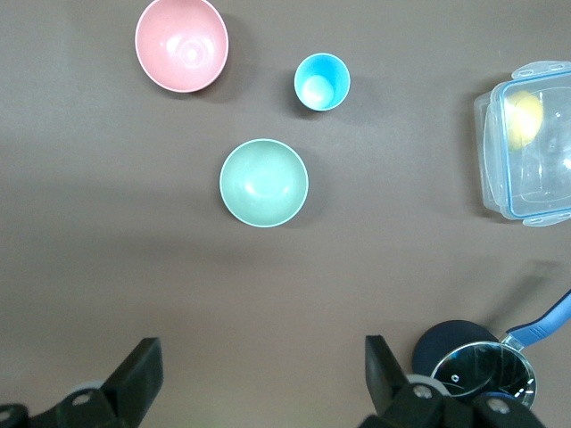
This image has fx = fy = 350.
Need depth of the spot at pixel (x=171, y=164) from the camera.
Looking through the camera, the spot at pixel (x=171, y=164) is about 574 mm away.
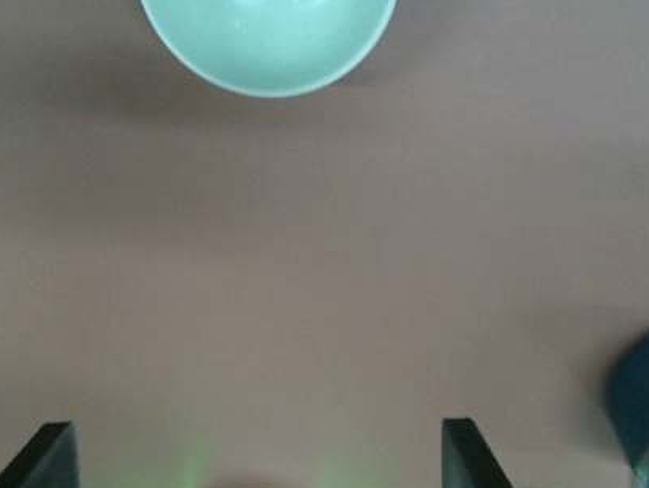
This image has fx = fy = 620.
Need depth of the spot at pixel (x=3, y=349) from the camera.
Looking through the camera, the spot at pixel (x=3, y=349) is about 538 mm away.
